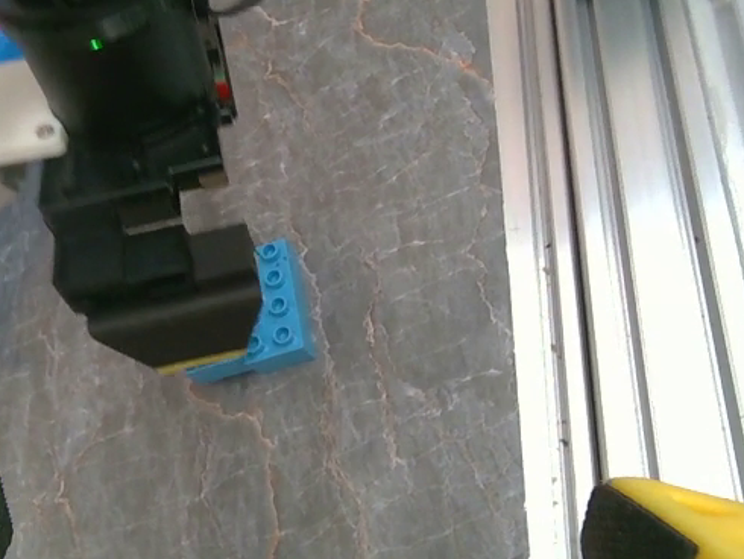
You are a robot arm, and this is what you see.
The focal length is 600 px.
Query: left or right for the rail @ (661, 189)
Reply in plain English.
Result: Right, no doubt.
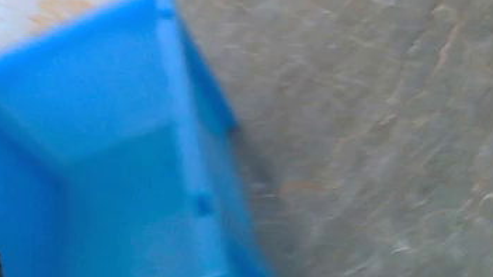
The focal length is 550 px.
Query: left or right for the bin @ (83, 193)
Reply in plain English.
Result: Left, no doubt.
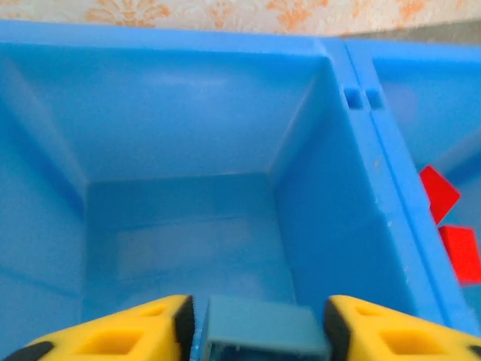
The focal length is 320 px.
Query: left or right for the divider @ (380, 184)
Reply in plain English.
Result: Right, no doubt.
